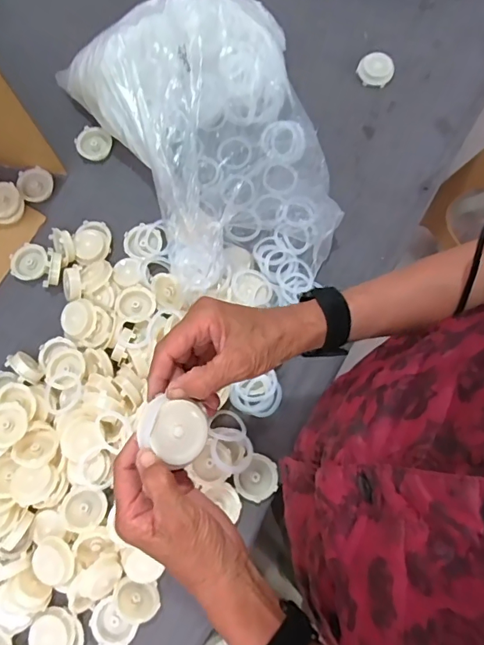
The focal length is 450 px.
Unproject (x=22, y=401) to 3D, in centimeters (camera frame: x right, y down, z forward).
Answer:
(-29.7, 10.7, 59.8)

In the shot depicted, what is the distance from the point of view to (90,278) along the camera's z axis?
650 millimetres

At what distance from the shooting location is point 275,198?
73.5 centimetres

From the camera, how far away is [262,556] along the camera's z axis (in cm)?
122.3

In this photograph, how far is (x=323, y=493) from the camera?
31.6cm

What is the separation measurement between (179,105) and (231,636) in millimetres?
608

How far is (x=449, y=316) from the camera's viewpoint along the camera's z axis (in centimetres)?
38.7

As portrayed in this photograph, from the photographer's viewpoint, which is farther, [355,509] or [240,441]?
[240,441]

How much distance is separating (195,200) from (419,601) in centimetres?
52.0

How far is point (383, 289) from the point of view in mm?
390

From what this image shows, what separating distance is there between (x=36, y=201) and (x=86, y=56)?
238 millimetres

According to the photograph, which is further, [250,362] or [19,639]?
[19,639]

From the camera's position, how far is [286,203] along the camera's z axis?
2.398 feet

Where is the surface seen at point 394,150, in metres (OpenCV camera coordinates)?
(0.249, -0.284, 0.765)

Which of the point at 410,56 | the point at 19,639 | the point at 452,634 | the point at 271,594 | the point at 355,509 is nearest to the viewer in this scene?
the point at 452,634

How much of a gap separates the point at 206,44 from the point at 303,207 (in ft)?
0.912

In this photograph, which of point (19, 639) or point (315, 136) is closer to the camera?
point (19, 639)

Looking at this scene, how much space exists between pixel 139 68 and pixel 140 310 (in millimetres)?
341

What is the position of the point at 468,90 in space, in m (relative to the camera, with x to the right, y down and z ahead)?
(0.385, -0.398, 0.802)

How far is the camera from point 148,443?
340 mm

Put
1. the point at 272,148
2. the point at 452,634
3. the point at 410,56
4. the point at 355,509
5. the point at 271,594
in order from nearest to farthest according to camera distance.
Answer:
the point at 452,634
the point at 355,509
the point at 271,594
the point at 272,148
the point at 410,56

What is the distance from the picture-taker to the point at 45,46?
34.18 inches

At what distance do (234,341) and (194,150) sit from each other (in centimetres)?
38.5
